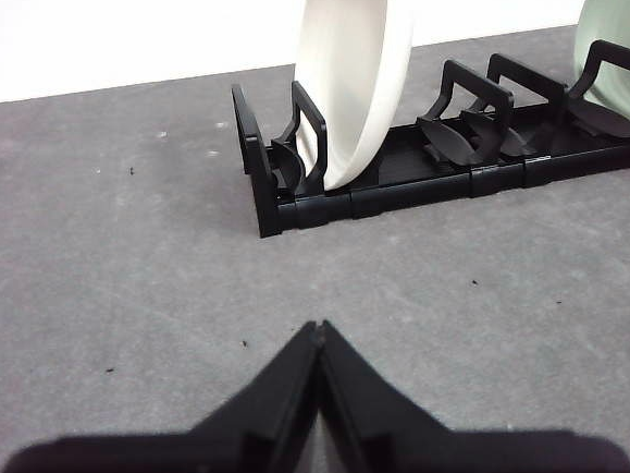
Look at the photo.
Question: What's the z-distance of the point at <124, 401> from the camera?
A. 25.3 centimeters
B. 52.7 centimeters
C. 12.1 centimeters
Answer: A

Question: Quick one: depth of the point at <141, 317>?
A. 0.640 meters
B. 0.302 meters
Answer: B

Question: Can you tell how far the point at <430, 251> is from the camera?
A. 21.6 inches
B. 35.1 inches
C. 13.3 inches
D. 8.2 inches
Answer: C

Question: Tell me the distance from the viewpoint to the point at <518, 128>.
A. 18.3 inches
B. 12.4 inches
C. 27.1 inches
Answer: A

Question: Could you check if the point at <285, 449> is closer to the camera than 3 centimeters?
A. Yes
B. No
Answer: B

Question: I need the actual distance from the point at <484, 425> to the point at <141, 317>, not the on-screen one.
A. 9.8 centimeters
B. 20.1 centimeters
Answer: B

